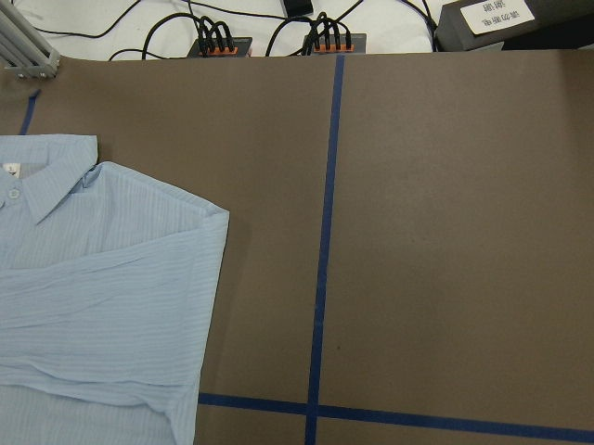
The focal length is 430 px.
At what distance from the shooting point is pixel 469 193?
1.465 feet

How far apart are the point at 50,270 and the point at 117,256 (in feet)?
0.256

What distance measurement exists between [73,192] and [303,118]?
0.287m

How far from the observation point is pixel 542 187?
0.438 meters

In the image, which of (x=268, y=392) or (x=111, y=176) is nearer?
(x=268, y=392)

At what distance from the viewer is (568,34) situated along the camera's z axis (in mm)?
561

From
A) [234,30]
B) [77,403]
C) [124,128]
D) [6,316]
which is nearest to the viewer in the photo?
[77,403]

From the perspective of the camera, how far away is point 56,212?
0.506 meters

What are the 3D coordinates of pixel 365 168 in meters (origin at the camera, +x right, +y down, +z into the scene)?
(0.074, -0.058, 0.471)

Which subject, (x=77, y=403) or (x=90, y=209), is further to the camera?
(x=90, y=209)

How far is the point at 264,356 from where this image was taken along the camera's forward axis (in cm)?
42.0

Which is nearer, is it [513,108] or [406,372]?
[406,372]

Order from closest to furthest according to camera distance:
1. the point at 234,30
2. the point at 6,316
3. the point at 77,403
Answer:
the point at 77,403 < the point at 6,316 < the point at 234,30

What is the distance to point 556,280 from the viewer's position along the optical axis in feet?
1.334

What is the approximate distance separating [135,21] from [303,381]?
654 millimetres

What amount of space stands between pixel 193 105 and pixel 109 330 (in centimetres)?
27.9

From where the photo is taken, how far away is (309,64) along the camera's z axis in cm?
52.6

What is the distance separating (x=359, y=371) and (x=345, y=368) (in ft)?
0.043

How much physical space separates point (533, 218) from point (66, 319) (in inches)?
19.49

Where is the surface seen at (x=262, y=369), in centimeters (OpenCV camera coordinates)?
(-3.5, 14.4, 41.6)

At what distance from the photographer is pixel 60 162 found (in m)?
0.525

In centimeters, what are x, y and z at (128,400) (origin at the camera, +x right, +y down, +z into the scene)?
(-16.6, 17.5, 41.9)

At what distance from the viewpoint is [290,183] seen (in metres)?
0.478
